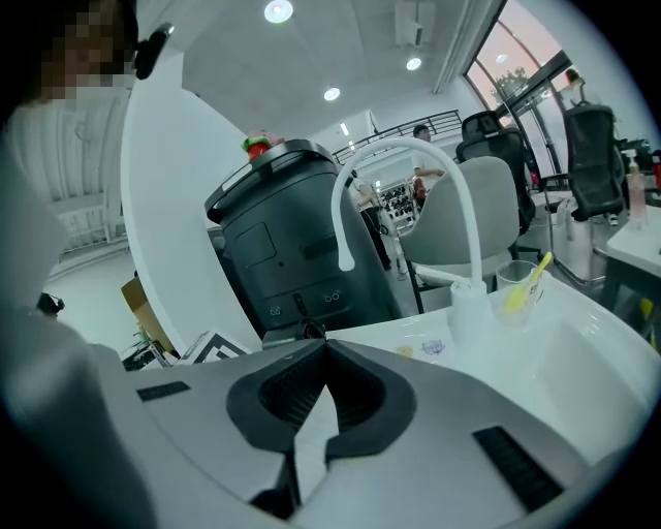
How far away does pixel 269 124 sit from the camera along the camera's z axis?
407.4cm

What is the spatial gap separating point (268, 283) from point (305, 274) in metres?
0.155

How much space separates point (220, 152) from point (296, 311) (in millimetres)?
2583

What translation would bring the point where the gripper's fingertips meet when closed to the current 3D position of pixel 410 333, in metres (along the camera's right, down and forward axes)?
(0.174, 0.098, 0.183)

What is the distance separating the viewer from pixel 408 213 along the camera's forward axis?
4713 millimetres

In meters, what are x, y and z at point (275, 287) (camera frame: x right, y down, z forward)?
(-0.196, 0.094, 0.531)

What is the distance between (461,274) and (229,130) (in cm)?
350.6

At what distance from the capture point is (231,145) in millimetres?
1939

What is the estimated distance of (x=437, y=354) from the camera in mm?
226

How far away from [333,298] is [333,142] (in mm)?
6762

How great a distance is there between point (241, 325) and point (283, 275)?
255 millimetres

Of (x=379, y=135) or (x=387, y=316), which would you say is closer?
(x=387, y=316)

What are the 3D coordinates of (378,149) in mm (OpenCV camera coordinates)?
(67, -158, 188)

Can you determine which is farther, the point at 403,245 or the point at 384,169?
the point at 384,169

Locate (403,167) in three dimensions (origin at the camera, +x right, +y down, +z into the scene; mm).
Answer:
(2569, -3305, 4760)

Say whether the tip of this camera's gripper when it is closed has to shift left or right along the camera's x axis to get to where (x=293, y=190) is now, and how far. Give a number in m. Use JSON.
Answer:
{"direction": "left", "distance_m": 0.105}

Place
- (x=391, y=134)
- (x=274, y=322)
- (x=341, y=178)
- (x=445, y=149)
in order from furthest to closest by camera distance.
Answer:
1. (x=391, y=134)
2. (x=445, y=149)
3. (x=274, y=322)
4. (x=341, y=178)

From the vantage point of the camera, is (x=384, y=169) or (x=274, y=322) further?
(x=384, y=169)

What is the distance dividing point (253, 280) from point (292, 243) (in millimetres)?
228

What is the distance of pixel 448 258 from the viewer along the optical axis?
1.362 feet

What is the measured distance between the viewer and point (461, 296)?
196 mm

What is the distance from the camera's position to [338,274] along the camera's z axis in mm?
476

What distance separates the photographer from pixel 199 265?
42.9 cm

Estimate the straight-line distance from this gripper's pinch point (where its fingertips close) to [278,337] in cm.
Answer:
19.7

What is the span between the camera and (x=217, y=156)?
165.3cm

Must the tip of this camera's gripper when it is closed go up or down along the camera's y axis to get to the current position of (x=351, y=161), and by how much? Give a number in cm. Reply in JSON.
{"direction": "up", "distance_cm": 20.4}

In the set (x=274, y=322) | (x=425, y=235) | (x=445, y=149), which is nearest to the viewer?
(x=425, y=235)
